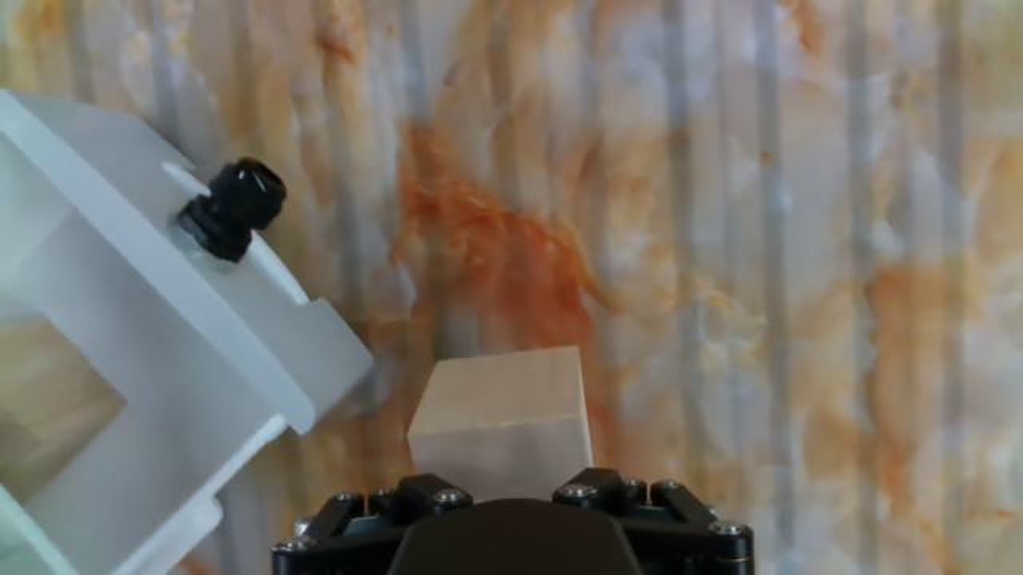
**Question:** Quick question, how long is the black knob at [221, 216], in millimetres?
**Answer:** 38 mm.

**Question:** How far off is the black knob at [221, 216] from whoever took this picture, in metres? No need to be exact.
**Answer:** 0.27 m.

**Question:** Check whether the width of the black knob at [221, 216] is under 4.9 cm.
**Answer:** Yes.

